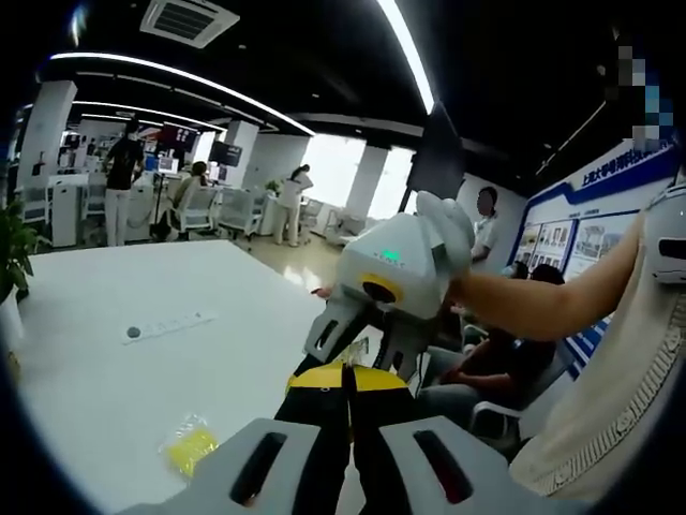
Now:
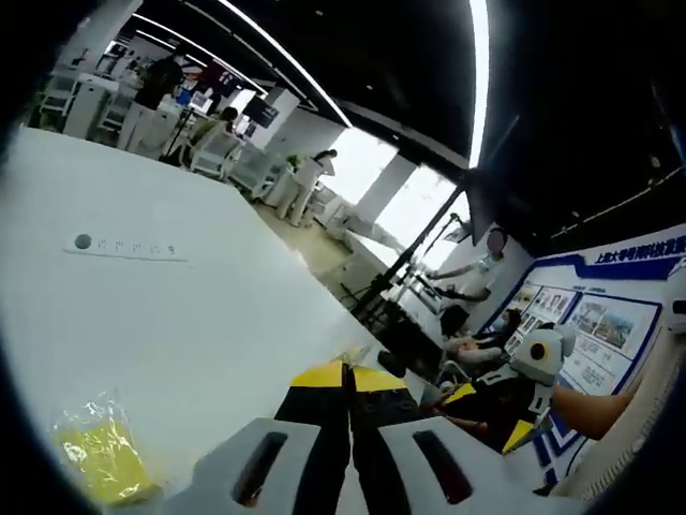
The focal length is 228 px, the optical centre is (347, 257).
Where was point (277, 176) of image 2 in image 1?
[262, 207]
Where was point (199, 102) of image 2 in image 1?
[167, 165]
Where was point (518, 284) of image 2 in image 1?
[520, 229]
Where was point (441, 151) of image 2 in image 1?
[404, 129]
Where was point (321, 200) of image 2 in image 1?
[310, 213]
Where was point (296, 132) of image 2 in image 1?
[266, 157]
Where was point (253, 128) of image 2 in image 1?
[224, 170]
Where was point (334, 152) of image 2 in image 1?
[307, 167]
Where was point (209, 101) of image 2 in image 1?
[175, 160]
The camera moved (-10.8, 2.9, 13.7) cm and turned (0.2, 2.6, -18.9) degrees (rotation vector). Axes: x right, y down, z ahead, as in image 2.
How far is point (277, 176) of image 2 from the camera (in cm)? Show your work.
Match in image 1: (262, 207)
Lens distortion: too large to triangulate
Depth ≈ 368.7 cm
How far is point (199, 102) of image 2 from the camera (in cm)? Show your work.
Match in image 1: (167, 165)
Lens distortion: too large to triangulate
Depth ≈ 201.9 cm
